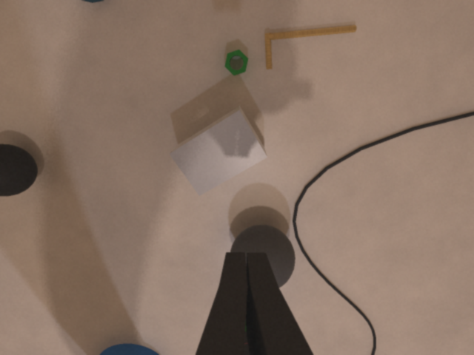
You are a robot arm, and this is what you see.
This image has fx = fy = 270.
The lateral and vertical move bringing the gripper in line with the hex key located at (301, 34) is 5 centimetres to the right and 11 centimetres up.
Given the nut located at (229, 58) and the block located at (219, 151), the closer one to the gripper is the block.
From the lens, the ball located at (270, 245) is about 21 centimetres away.
